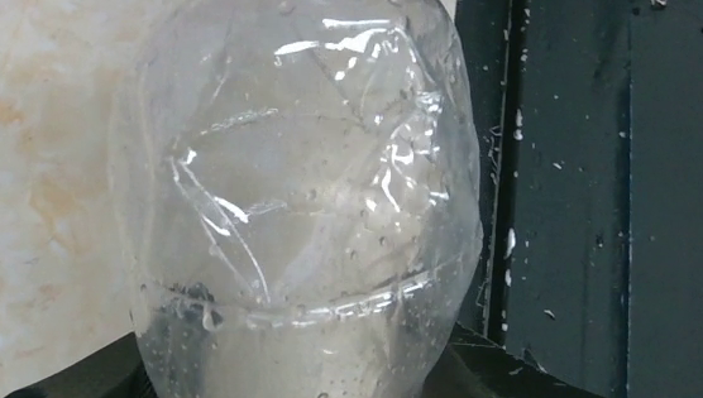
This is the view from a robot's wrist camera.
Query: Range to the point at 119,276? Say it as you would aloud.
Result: twenty-three centimetres
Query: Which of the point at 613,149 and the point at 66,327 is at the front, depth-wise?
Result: the point at 66,327
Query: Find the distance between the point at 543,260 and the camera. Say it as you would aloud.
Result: twenty-eight centimetres
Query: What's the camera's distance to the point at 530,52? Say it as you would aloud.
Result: thirty-one centimetres
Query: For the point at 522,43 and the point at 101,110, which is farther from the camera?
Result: the point at 522,43
